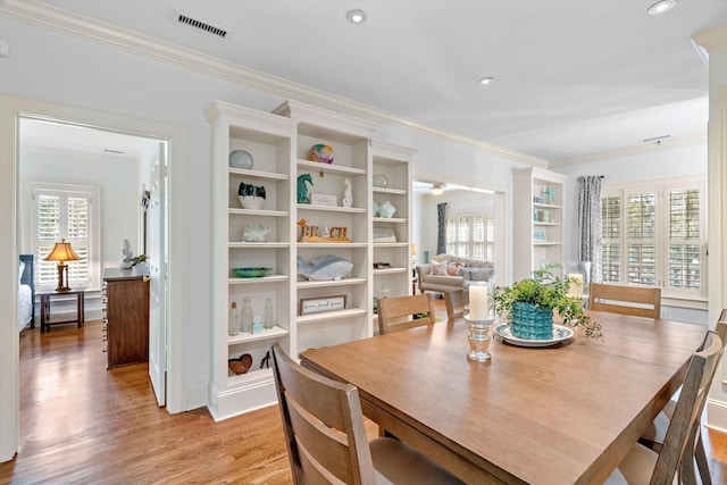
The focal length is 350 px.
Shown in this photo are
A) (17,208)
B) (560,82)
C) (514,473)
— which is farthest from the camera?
(560,82)

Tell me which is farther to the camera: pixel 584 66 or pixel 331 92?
pixel 331 92

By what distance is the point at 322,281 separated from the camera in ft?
10.2

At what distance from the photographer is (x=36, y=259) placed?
5.16 meters

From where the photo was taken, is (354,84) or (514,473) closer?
(514,473)

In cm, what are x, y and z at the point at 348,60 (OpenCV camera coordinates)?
(-12, -137, 265)

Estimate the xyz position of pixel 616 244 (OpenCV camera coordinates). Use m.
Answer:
(3.83, 0.03, 5.32)

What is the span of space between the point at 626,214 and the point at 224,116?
18.5 ft

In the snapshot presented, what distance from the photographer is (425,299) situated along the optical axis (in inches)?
84.8

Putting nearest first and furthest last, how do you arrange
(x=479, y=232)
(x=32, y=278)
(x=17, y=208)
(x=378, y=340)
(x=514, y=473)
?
(x=514, y=473)
(x=378, y=340)
(x=17, y=208)
(x=32, y=278)
(x=479, y=232)

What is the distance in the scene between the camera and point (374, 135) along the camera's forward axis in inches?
147

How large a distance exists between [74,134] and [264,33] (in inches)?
151

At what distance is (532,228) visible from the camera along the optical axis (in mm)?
4992

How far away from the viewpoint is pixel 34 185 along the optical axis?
514 cm

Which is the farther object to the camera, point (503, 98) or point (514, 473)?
point (503, 98)

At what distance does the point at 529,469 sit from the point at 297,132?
2763 millimetres

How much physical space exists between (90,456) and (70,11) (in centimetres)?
263

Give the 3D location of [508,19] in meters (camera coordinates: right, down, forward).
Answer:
(0.89, -1.37, 2.16)

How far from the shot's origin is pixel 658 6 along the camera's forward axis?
202 centimetres

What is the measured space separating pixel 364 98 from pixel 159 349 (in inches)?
110

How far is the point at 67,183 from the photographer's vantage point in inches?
212

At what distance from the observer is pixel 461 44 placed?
2436 mm

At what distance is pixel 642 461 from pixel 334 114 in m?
2.81
